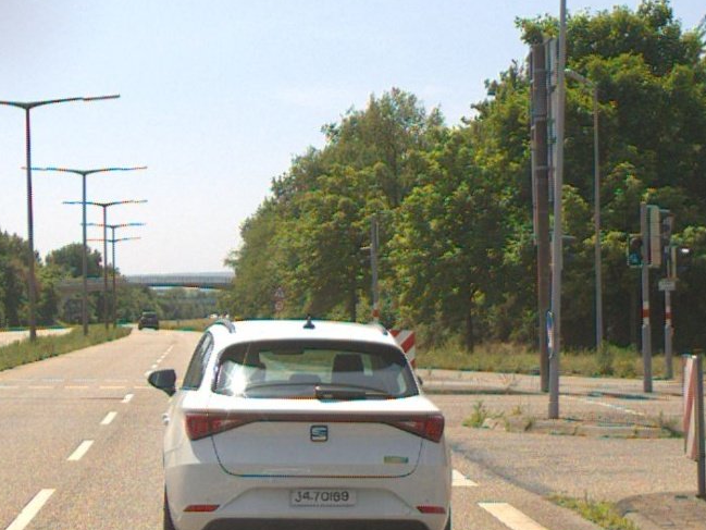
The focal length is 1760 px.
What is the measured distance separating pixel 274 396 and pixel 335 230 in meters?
57.3

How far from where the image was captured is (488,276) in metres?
59.8

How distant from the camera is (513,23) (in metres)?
61.3

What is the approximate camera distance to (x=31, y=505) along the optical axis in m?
13.7

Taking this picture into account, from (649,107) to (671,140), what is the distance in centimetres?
126

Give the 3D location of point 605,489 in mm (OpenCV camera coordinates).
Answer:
(2165, 1841, 15190)

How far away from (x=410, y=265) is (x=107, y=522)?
155ft

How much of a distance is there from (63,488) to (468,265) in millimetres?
44524

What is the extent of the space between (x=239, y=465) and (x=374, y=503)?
76 centimetres

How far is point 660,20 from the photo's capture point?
59.2 m

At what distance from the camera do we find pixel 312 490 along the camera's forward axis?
9555mm

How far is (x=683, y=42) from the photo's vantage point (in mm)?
59050

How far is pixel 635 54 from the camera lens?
5869 centimetres

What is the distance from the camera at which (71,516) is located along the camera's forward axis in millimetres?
13036

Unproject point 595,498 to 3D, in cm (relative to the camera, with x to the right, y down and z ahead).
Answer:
(197, 180, 1431)

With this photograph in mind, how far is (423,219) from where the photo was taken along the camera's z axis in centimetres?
5981

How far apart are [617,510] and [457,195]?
4595 cm

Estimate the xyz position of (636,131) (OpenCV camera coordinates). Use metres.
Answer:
(9.47, -4.25, 59.25)
